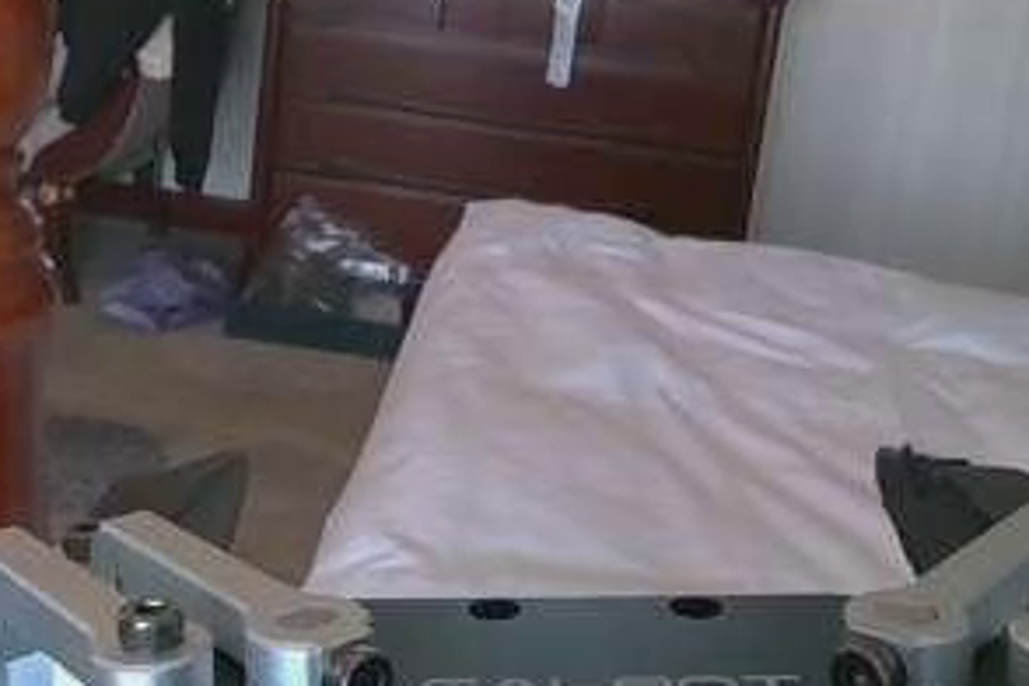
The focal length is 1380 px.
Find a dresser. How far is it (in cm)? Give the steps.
Pixel: (411, 106)
Endpoints: (263, 80), (756, 144)
Size in pixels = √((756 - 263)² + (144 - 80)²) = 497 px
Physical size ≈ 115.4 cm
Depth = focal length · physical size / size in pixels = 1380 · 115.4 / 497 = 320.4 cm
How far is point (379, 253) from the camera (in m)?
3.243
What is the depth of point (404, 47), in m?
3.186
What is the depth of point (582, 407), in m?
1.141
